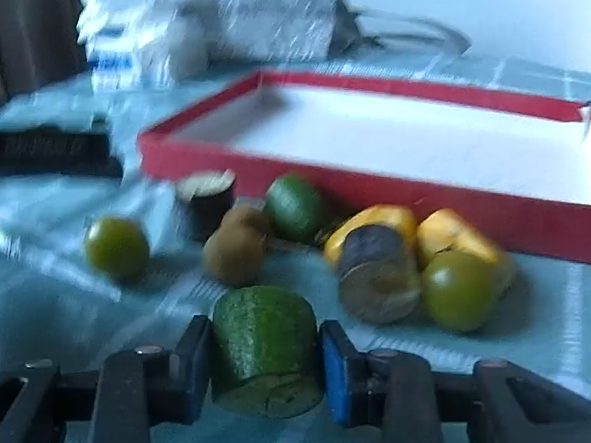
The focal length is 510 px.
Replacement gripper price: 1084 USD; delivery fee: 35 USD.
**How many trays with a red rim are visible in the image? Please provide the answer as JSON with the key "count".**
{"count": 1}

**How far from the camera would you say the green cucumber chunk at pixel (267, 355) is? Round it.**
Looks like 12 cm.

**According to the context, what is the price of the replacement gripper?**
The replacement gripper is priced at 1084 USD.

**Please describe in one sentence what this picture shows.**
A black gripper holds a green vegetable chunk above a teal patterned cloth, with assorted produce pieces and a red-rimmed white tray behind it.

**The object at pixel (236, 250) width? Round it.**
Maybe 3 cm.

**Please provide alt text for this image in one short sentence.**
A robotic gripper grasps a piece of green produce on a cloth-covered table.

